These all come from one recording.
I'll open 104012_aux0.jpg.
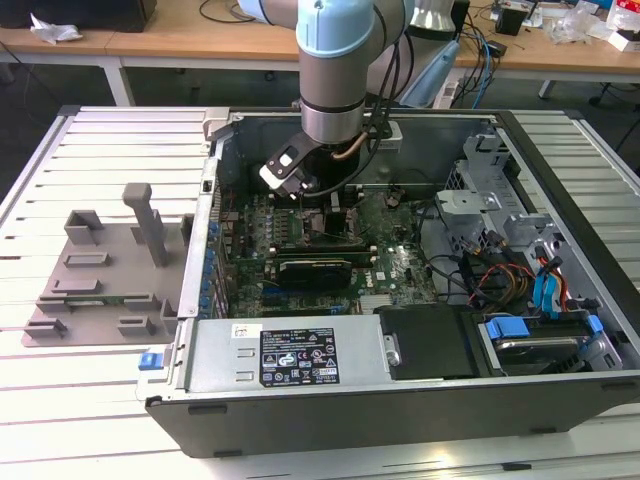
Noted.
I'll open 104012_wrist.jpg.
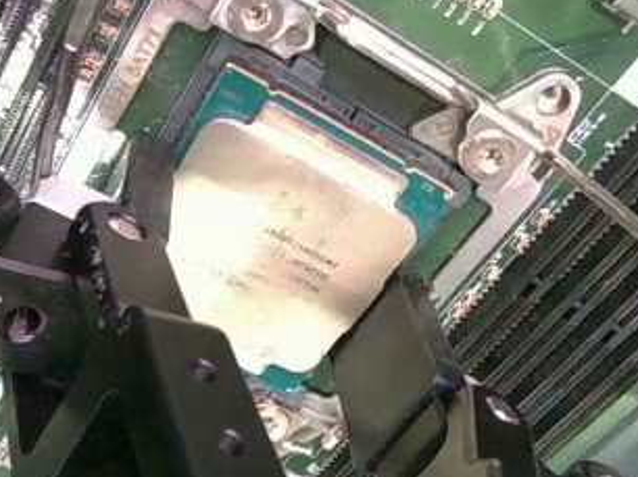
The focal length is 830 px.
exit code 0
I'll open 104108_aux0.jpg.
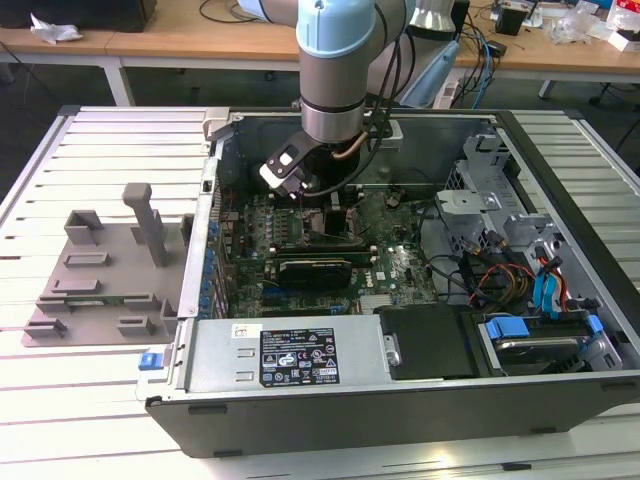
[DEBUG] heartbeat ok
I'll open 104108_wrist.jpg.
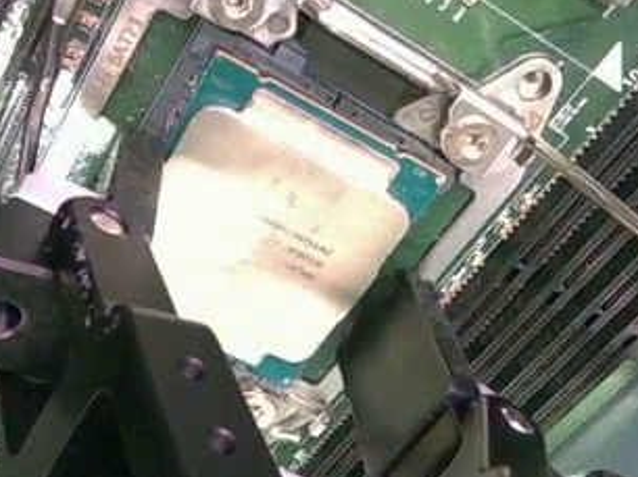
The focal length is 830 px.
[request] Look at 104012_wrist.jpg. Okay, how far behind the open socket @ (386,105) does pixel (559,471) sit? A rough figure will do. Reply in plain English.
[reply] It's 4 cm farther away.
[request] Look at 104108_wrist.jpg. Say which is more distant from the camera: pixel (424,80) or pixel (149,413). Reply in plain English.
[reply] Pixel (424,80) is further.
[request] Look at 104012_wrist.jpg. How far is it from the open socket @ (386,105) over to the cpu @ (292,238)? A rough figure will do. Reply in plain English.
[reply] I'd say 3 cm.
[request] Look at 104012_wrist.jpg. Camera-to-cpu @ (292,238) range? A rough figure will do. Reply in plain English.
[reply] I'd estimate 15 cm.
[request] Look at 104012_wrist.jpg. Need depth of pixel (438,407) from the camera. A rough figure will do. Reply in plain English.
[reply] The camera is 12 cm from pixel (438,407).
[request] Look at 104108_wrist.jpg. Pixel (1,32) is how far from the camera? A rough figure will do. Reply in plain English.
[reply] About 13 cm.
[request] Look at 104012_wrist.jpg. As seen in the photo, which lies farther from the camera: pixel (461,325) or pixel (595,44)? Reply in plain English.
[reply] Pixel (461,325) is deeper.
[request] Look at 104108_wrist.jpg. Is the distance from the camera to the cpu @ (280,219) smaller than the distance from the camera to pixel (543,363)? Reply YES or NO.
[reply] YES
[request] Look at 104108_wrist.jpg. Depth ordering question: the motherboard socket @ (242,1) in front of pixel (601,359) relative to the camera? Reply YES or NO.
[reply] YES
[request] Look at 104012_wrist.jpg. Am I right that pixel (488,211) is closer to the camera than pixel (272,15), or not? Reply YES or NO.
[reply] NO
